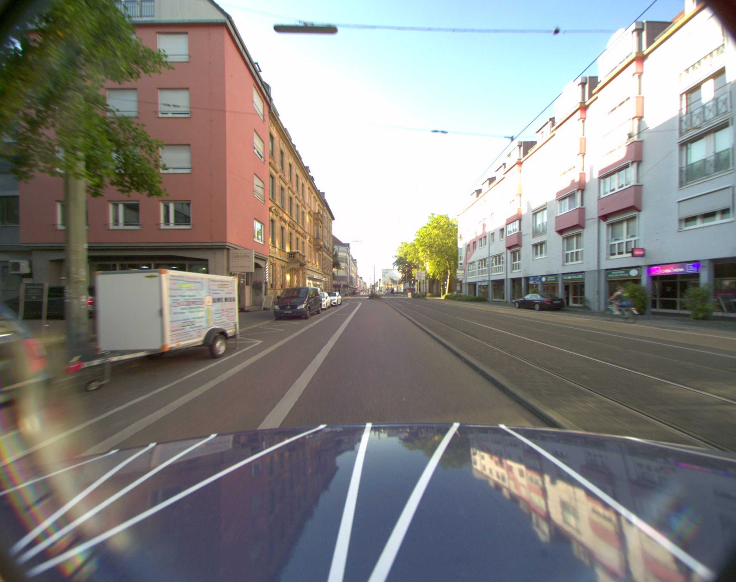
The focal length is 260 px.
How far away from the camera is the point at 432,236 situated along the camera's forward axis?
52567 millimetres

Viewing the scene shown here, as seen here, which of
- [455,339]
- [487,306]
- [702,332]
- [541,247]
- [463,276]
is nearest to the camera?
[455,339]

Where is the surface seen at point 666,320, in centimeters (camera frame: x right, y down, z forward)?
(1981, 179, 1726)

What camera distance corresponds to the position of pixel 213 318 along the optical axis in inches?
252

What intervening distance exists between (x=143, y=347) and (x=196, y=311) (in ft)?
3.98

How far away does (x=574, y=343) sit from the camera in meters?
9.02

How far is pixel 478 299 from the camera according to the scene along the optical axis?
1591 inches

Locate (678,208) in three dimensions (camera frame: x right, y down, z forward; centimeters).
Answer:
(1680, -463, 1405)

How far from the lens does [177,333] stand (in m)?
5.27

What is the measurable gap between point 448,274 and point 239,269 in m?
51.2

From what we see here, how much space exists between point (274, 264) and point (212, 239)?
7.78 metres

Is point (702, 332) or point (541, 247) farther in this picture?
point (541, 247)

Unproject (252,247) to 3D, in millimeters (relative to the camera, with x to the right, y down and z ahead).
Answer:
(-7652, -3005, 16927)

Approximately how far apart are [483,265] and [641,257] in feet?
81.2

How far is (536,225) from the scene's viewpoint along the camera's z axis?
26.6 metres

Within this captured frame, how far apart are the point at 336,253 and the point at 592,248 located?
57168 mm

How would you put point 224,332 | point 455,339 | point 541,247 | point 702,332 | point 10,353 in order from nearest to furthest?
point 10,353
point 224,332
point 455,339
point 702,332
point 541,247

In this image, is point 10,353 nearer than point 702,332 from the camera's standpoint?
Yes

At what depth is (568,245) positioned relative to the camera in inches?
884

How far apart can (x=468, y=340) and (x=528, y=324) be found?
320 inches

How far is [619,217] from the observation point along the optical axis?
1687 cm

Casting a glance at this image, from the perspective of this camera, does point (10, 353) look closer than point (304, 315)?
Yes

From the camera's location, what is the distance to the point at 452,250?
167ft
